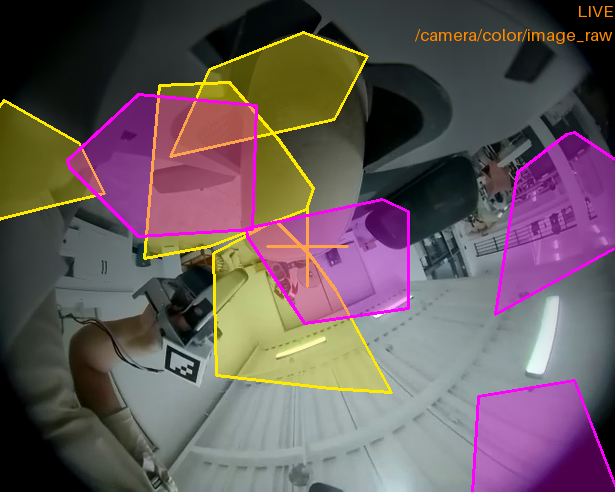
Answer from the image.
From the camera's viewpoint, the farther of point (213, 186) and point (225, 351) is point (225, 351).
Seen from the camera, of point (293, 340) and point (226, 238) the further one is point (293, 340).
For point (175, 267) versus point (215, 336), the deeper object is point (175, 267).
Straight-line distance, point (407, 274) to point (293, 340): sixteen feet.
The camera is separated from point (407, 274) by sixteen feet.
